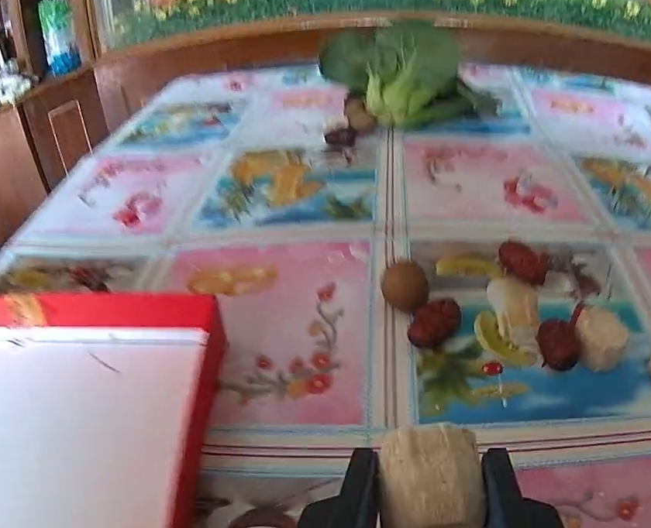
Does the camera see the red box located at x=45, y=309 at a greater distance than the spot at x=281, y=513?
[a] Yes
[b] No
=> [a] Yes
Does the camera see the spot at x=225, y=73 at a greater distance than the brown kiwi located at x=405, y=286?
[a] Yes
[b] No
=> [a] Yes
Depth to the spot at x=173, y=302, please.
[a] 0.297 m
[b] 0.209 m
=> [b] 0.209 m
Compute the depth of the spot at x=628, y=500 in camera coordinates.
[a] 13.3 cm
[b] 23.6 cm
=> [a] 13.3 cm
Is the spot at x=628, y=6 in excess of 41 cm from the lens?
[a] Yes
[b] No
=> [a] Yes
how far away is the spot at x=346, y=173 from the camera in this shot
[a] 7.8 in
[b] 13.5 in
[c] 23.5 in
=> [b] 13.5 in
